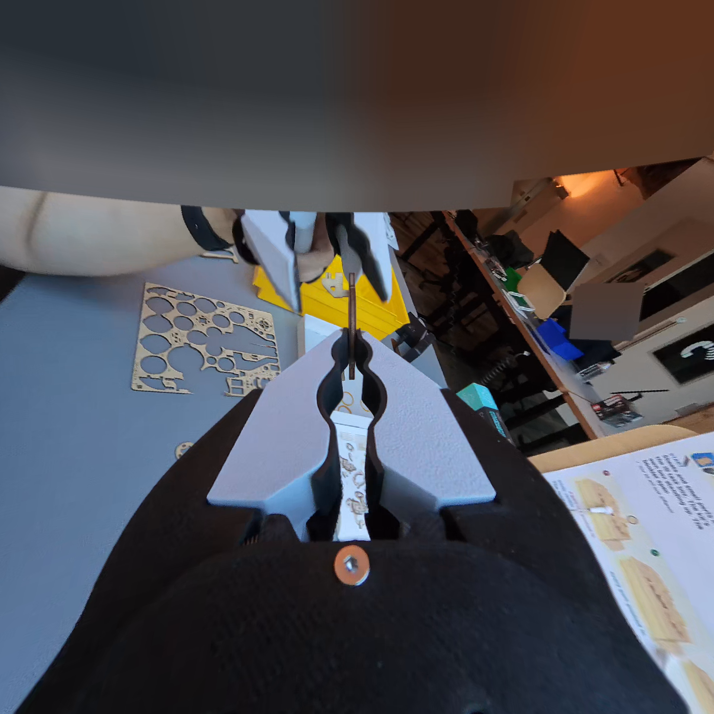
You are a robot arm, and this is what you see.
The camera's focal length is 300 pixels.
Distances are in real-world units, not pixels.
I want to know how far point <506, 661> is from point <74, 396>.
My estimate is 383 mm.
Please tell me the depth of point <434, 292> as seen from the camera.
Roughly 3400 mm.
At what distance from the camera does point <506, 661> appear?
About 41 mm from the camera.
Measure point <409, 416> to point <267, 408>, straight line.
Around 41 mm, point to point.
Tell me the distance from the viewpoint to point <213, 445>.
Around 77 mm.
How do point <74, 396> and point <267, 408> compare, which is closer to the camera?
Looks like point <267, 408>.
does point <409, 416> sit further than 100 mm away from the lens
no
